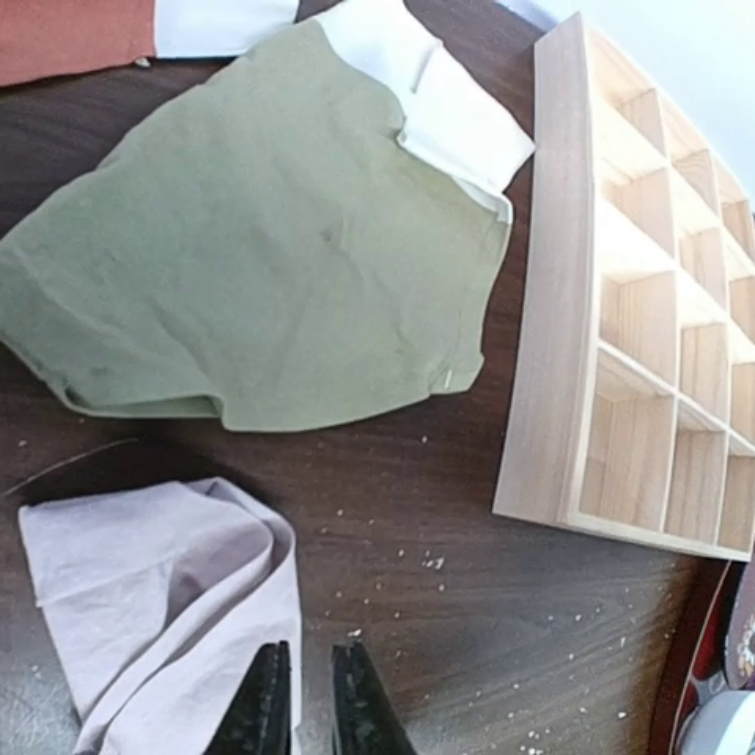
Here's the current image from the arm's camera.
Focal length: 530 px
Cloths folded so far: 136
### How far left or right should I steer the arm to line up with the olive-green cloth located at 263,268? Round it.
2 cm to the left, more or less.

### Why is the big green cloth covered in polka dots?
It isn't; it's plain green.

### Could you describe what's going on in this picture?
Several pieces of cloth in green, white, reddish and pale lilac-grey lie on a dark surface scattered with crumbs. An organizer with many open compartments stands to the right, and two dark gripper fingers reach in from the bottom edge.

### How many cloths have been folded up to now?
So far, 136 cloths have been folded.

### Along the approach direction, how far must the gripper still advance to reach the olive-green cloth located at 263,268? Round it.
The olive-green cloth located at 263,268 is 15 cm ahead.

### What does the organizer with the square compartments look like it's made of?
Light-coloured wood.

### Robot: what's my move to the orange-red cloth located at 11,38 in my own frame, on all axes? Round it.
13 cm to the left, 16 cm up and 15 cm forward in the gripper frame.

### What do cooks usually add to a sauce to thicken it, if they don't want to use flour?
Cornstarch mixed with cold water.

